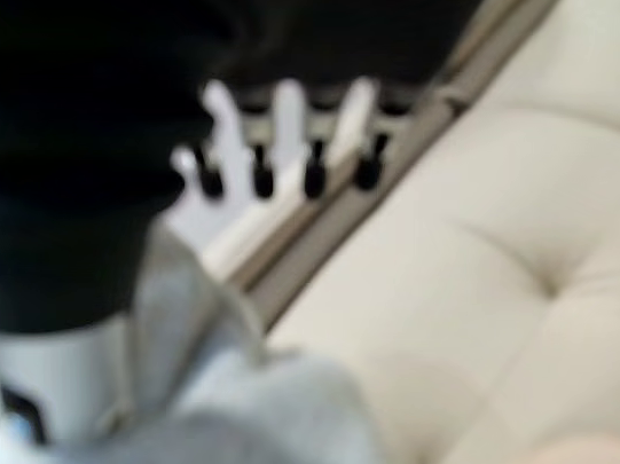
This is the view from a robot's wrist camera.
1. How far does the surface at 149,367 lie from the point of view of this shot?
9.4 centimetres.
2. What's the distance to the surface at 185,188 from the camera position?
6.9 centimetres.
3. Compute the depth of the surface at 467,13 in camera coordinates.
7.8 centimetres.
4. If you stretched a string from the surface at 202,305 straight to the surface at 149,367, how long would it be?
2.1 centimetres.
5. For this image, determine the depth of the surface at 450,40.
8.3 centimetres.
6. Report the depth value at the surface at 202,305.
10.4 centimetres.
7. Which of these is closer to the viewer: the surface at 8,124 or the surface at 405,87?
The surface at 8,124.
